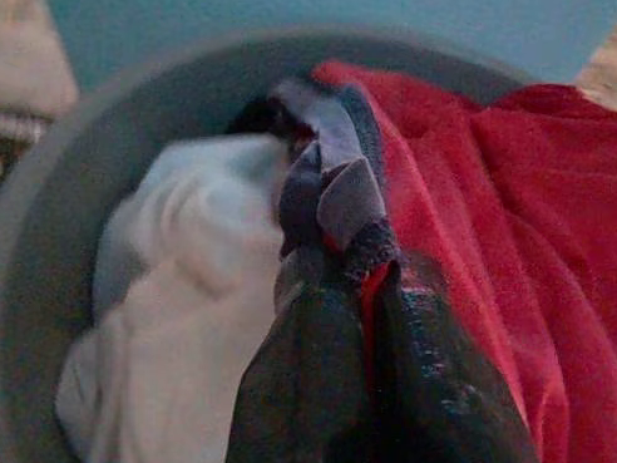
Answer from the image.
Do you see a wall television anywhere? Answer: No
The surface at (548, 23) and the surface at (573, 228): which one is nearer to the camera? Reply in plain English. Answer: The surface at (573, 228).
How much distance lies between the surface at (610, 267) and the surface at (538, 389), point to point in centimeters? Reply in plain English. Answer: Looks like 8.1 centimetres.
